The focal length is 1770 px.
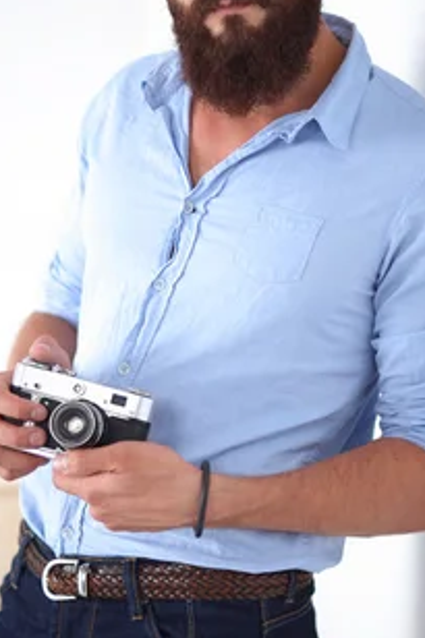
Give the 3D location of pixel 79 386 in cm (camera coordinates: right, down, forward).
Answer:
(-12, 6, 154)

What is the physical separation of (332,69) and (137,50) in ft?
6.93

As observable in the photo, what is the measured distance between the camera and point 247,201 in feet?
5.23

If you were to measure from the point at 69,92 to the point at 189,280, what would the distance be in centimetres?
330

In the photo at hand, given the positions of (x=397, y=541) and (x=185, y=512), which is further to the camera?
(x=397, y=541)

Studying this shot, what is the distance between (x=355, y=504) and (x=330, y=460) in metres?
0.04

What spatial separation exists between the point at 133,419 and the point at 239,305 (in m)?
0.15

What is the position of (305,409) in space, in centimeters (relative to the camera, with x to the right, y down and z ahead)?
(8, 8, 157)

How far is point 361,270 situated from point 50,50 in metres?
3.40

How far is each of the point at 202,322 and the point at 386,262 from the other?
17 cm

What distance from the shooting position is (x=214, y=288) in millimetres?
1585

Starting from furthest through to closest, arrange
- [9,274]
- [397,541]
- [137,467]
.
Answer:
[9,274] → [397,541] → [137,467]

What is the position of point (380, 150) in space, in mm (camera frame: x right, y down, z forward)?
(146, -147, 1552)

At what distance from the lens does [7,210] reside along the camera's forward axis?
9.10 feet

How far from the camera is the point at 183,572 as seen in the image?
1.55 m

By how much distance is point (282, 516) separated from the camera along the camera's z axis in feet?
4.89

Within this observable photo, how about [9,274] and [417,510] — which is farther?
[9,274]

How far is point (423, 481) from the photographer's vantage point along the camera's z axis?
4.92 ft

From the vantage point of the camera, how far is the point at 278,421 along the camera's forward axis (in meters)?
1.57

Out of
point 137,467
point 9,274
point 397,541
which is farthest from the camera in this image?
point 9,274

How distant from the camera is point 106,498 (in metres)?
1.46

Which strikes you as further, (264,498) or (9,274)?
(9,274)

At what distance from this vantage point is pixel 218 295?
5.19 ft
